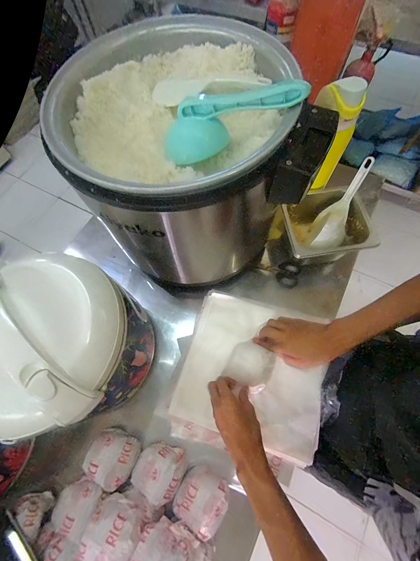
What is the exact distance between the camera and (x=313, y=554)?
28.4 centimetres

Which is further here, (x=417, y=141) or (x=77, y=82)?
(x=417, y=141)

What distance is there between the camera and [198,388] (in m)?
0.496

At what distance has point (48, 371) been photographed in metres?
0.280

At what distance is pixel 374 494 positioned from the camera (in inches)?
12.20

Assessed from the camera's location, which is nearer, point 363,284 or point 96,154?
point 96,154

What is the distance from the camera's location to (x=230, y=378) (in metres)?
0.472

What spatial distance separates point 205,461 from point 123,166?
52.7 cm

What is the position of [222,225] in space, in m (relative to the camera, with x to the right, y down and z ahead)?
(0.025, -0.108, 0.487)

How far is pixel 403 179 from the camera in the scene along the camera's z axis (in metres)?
1.367

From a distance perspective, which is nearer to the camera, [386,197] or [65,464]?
[65,464]

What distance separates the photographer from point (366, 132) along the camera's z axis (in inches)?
60.34

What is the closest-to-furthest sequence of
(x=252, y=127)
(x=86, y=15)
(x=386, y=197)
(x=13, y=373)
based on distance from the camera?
(x=13, y=373) → (x=252, y=127) → (x=386, y=197) → (x=86, y=15)

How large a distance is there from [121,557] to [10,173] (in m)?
1.973

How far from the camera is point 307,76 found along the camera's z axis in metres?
1.056

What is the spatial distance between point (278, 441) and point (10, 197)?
1.946 metres

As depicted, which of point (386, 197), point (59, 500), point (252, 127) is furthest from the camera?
point (386, 197)

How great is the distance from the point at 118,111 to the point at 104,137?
50 mm

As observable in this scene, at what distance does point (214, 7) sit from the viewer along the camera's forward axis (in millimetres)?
1132

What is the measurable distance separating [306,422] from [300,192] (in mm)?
405

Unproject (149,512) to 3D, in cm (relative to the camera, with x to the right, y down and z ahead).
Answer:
(-9.8, 37.4, 39.6)

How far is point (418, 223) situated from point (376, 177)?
42.3 centimetres

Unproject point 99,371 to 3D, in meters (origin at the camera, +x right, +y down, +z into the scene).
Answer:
(-0.149, 0.122, 0.332)
